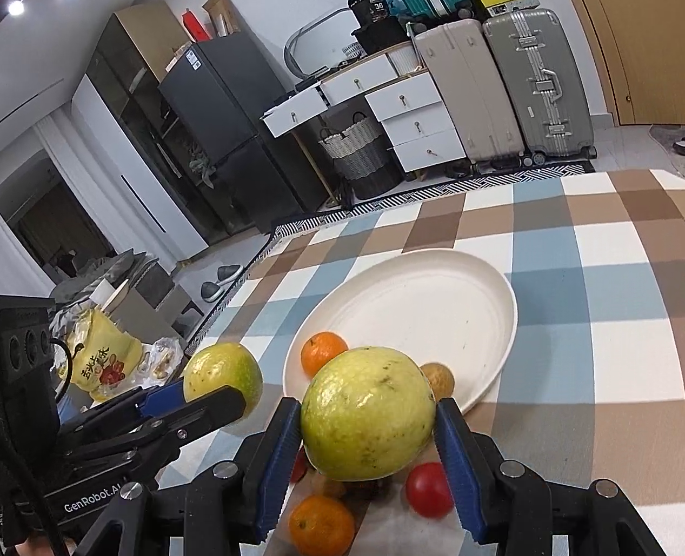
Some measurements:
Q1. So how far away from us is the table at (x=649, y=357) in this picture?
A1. about 15.9 centimeters

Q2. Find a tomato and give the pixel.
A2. (x=427, y=490)

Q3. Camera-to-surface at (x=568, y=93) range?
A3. about 116.0 centimeters

